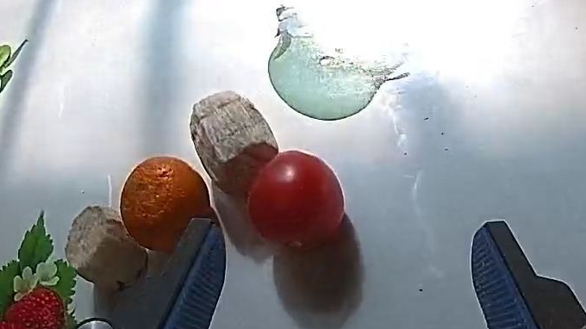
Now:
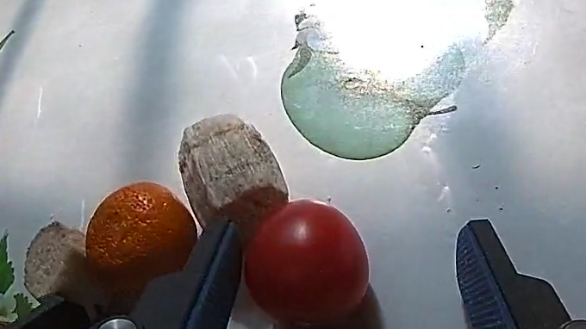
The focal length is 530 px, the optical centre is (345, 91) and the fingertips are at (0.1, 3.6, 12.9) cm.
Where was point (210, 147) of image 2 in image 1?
[215, 117]
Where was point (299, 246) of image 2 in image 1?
[288, 184]
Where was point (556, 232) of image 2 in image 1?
[491, 170]
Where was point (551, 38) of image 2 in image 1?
[488, 12]
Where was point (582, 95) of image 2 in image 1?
[512, 57]
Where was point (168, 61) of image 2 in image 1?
[171, 55]
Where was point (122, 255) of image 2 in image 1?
[152, 211]
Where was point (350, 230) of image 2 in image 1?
[328, 172]
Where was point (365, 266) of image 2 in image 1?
[341, 198]
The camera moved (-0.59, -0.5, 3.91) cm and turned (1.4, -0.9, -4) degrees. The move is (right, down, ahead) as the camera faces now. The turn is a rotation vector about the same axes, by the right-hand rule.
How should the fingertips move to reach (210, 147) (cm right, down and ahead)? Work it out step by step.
In image 1: (215, 117)
Lens distortion: small
With the camera's turn undone = (215, 117) rotated by (-1.4, 0.9, 4) degrees = (222, 121)
Parallax in y = 121 - 147 = -26 px
Pixels from centre = 121 - 91 = 30 px
Depth = (focal length * move down - pixels from centre * move ahead) / parallax = (530 * (-0.5) - 30 * 3.91) / (-26) = (-265 - 117.3) / (-26) = -382.3 / (-26) = 14.7 cm
Right of the camera = (x - centre x) * depth / focal length = (210 - 345) * 14.7 / 530 = -3.7 cm
Down from the camera = (y - centre y) * depth / focal length = (147 - 91) * 14.7 / 530 = 1.6 cm
Offset = (right, down, depth) - fingertips = (-3.7, 1.6, 14.7) - (0.1, 3.6, 12.9) = (-3.8, -2.0, 1.8) cm
Between the fingers? no
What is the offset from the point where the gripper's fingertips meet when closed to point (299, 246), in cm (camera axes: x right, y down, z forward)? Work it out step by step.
In image 1: (288, 184)
Lens distortion: small
With the camera's turn undone = (288, 184) rotated by (-1.4, 0.9, 4) degrees = (289, 193)
Parallax in y = 193 - 246 = -53 px
Pixels from centre = 193 - 91 = 102 px
Depth = (focal length * move down - pixels from centre * move ahead) / parallax = (530 * (-0.5) - 102 * 3.91) / (-53) = (-265 - 398.82) / (-53) = -663.82 / (-53) = 12.5 cm
Right of the camera = (x - centre x) * depth / focal length = (299 - 345) * 12.5 / 530 = -1.1 cm
Down from the camera = (y - centre y) * depth / focal length = (246 - 91) * 12.5 / 530 = 3.7 cm
Offset = (right, down, depth) - fingertips = (-1.1, 3.7, 12.5) - (0.1, 3.6, 12.9) = (-1.2, 0.1, -0.4) cm
Between the fingers? yes
